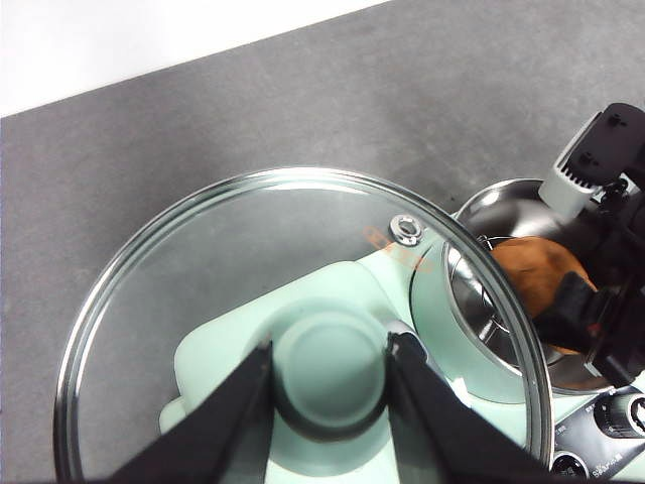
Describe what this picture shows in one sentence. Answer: A dark gripper holds a clear glass lid by its knob above a pale green appliance with a metal-lined pot that has an orange-brown item in it, all on a dark grey surface.
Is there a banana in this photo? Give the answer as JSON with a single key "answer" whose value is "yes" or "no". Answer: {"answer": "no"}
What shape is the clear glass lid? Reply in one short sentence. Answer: The glass lid is round.
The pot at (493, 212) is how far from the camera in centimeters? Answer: 35.1
